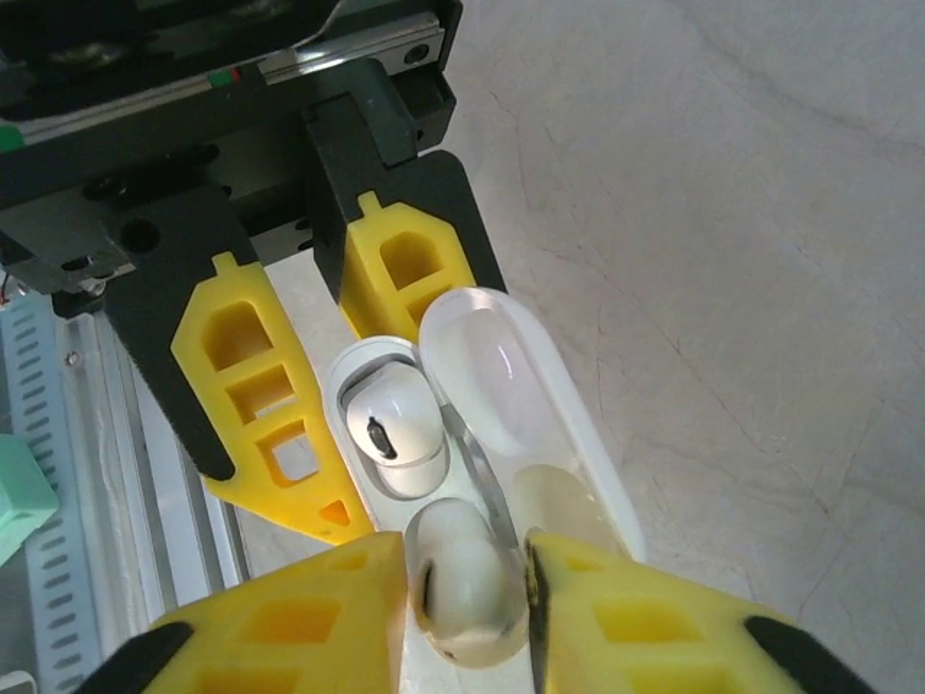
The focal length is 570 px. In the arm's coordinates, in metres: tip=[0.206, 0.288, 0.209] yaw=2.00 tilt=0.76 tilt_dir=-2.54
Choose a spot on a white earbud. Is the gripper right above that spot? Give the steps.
White earbud: at (393, 411)
Where the gripper would land: (464, 563)
Gap right in the picture ≈ -0.010 m
Gap up in the picture ≈ 0.023 m
Picture right, in the arm's axes = (cos(yaw), sin(yaw)) = (cos(2.00), sin(2.00)) = (-0.416, 0.909)
Picture up, in the arm's axes = (-sin(yaw), cos(yaw)) = (-0.909, -0.416)
Move = gap right · picture right + gap up · picture up = -0.010 · (-0.416, 0.909) + 0.023 · (-0.909, -0.416) = (-0.017, -0.019) m
Goal = tip + move = (0.206, 0.288) + (-0.017, -0.019) = (0.189, 0.269) m
Distance to move = √((-0.017)² + (-0.019)²) = 0.025 m
Lined up (within 0.02 m)? 0.025 ≥ 0.02, so no
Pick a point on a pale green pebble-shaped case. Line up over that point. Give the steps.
Pale green pebble-shaped case: at (26, 498)
Where the gripper would land: (464, 563)
Gap right in the picture ≈ -0.284 m
Gap up in the picture ≈ 0.018 m
Picture right, in the arm's axes = (cos(yaw), sin(yaw)) = (cos(2.00), sin(2.00)) = (-0.416, 0.909)
Picture up, in the arm's axes = (-sin(yaw), cos(yaw)) = (-0.909, -0.416)
Move = gap right · picture right + gap up · picture up = -0.284 · (-0.416, 0.909) + 0.018 · (-0.909, -0.416) = (0.102, -0.266) m
Goal = tip + move = (0.206, 0.288) + (0.102, -0.266) = (0.308, 0.022) m
Distance to move = √(0.102² + (-0.266)²) = 0.285 m
Lined up to begin with (within 0.02 m)? 0.285 ≥ 0.02, so no
